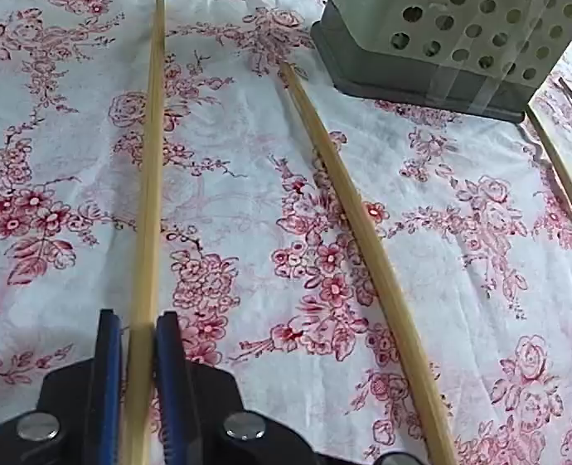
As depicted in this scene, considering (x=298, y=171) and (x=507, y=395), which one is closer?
(x=507, y=395)

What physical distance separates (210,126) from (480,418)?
0.136 metres

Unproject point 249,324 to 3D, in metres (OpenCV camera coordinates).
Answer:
(-0.010, 0.025, 0.139)

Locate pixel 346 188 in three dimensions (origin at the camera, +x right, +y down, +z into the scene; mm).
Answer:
(21, -15, 178)

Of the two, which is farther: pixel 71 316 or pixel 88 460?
pixel 71 316

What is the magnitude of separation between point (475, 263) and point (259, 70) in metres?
0.118

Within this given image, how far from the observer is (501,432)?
0.146 meters

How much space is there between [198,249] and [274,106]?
7.8 cm

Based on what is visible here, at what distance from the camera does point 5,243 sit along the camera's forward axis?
4.97 inches

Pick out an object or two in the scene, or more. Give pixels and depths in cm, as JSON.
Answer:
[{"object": "chopstick", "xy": [149, 196], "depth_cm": 15.0}]

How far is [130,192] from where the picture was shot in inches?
5.96

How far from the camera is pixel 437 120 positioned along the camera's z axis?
235mm

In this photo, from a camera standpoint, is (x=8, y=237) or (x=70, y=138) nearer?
(x=8, y=237)

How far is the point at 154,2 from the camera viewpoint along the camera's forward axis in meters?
0.222

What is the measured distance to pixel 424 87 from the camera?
231 millimetres

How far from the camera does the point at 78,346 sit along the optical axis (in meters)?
0.118

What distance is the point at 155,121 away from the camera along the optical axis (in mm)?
171

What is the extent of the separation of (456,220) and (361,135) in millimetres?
52
